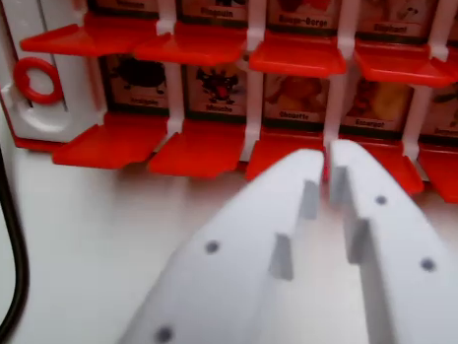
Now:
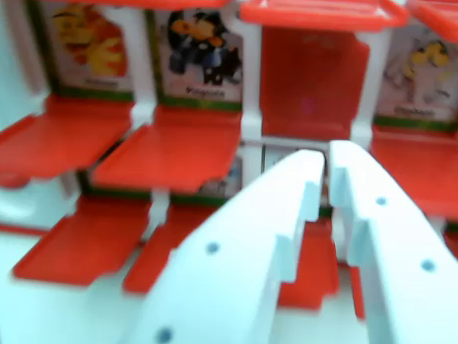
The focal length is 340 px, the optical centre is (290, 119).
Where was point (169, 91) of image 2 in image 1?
[187, 11]
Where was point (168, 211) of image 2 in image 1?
[184, 124]
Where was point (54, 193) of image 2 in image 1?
[85, 106]
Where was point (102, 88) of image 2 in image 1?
[131, 9]
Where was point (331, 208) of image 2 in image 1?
[322, 123]
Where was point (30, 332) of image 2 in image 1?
[55, 236]
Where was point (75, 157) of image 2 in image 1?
[115, 42]
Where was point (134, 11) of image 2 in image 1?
out of view
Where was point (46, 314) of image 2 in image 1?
[72, 220]
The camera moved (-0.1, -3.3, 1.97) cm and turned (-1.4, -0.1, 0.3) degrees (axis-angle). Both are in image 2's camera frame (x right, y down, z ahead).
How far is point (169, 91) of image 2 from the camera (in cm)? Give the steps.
Match in image 1: (187, 11)
Lens distortion: small
Corrected for the turn = (187, 11) rotated by (1.4, 0.1, -0.3) degrees = (186, 2)
Disparity in y = 2 - 91 = -89 px
Pixels from centre = 2 - 119 = -117 px
Depth = (focal length × move down - pixels from centre × move ahead) / disparity = (340 × (-3.3) - (-117) × 1.97) / (-89) = (-1122 - (-230.49)) / (-89) = -891.51 / (-89) = 10.0 cm
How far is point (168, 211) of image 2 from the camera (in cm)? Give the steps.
Match in image 1: (184, 124)
Lens distortion: small
Corrected for the turn = (184, 124) rotated by (1.4, 0.1, -0.3) degrees = (185, 116)
Disparity in y = 116 - 211 = -95 px
Pixels from centre = 116 - 119 = -3 px
Depth = (focal length × move down - pixels from centre × move ahead) / disparity = (340 × (-3.3) - (-3) × 1.97) / (-95) = (-1122 - (-5.91)) / (-95) = -1116.09 / (-95) = 11.7 cm
